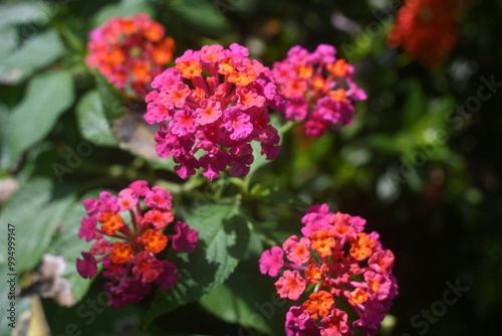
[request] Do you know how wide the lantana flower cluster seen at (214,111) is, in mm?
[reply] 34 mm wide.
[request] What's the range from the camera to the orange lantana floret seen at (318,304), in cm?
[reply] Approximately 20 cm.
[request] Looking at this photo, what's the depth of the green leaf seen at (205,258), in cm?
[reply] I'd say 21 cm.
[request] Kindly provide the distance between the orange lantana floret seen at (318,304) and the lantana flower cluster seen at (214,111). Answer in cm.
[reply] Best guess: 6 cm.
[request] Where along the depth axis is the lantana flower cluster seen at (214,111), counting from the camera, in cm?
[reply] Depth: 20 cm.
